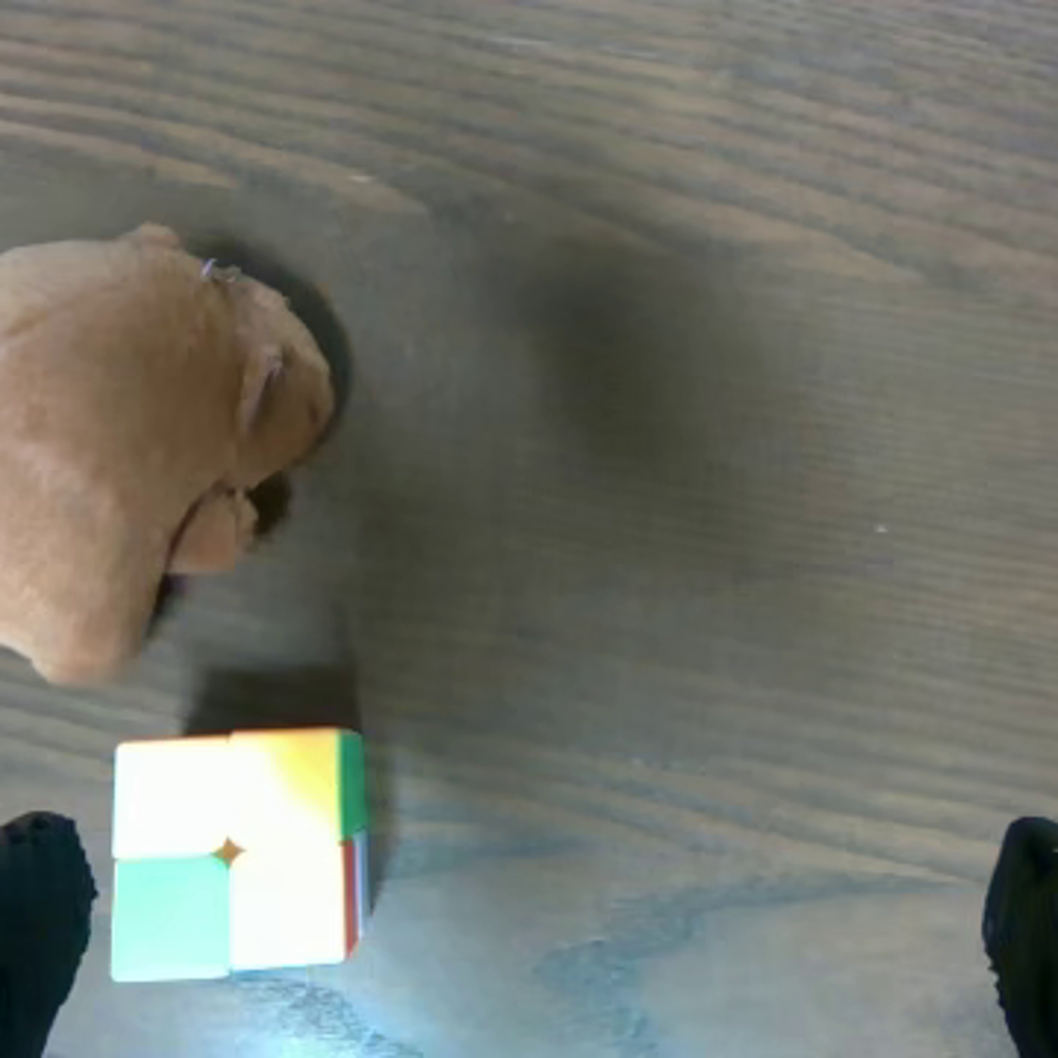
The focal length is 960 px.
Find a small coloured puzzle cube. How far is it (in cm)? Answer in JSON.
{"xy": [239, 806], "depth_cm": 20.6}
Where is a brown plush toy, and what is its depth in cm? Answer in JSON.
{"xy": [51, 427], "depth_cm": 19.2}
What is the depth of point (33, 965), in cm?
9.4
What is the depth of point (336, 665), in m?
0.265
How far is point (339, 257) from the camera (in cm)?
29.4
